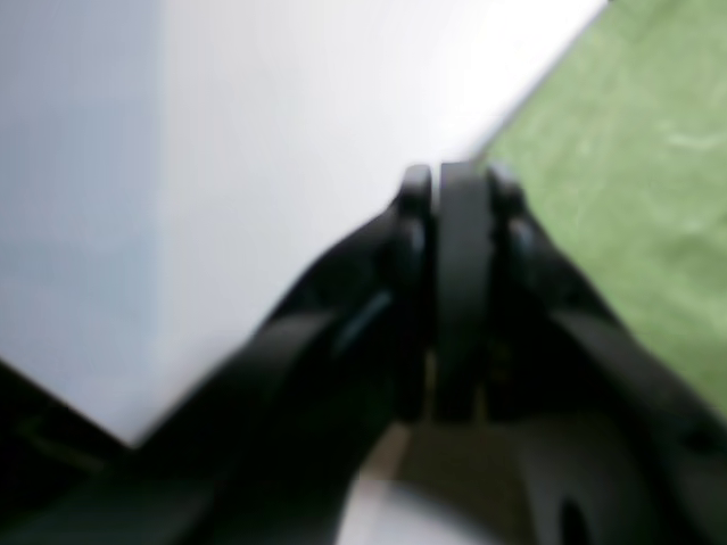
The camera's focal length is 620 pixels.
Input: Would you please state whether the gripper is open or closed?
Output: The gripper appears to be closed, as its fingers are close together.
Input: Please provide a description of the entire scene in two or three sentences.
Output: A blurred, dark gripper extends from the lower edge towards the centre of the photograph. A pale, whitish surface occupies much of the upper left, while a green, cloth-like material lies on the right. The lower left corner is very dark, and little detail can be discerned there.
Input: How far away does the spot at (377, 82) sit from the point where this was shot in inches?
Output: 8.3 inches, roughly.
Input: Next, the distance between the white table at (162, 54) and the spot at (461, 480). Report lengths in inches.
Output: They're about 6.7 inches apart.
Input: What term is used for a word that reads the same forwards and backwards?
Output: Such a word is called a palindrome.
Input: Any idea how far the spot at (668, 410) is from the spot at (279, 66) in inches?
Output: About 7.1 inches apart.
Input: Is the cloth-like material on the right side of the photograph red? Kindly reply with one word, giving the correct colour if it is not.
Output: Green.
